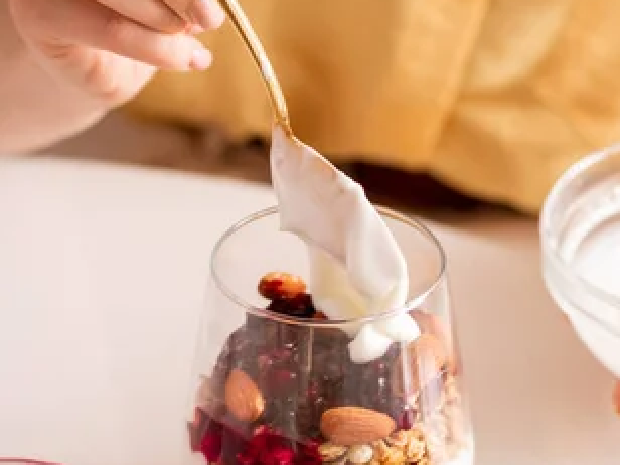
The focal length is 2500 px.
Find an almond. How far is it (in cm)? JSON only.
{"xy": [355, 425], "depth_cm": 75.8}
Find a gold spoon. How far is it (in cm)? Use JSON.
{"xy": [294, 160], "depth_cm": 79.9}
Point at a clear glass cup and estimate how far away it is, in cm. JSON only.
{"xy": [323, 415], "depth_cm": 75.6}
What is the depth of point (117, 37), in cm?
86.6
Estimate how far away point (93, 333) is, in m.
0.935
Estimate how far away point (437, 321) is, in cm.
78.7
